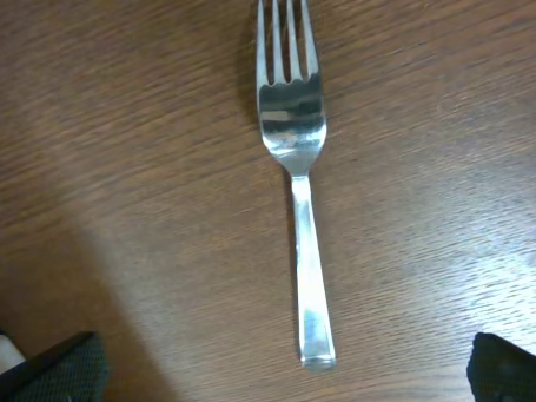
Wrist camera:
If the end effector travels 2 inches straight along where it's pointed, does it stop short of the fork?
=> Yep.
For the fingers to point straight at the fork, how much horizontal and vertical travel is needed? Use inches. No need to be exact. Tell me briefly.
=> Adjust 0 inches to the right and 2 inches up.
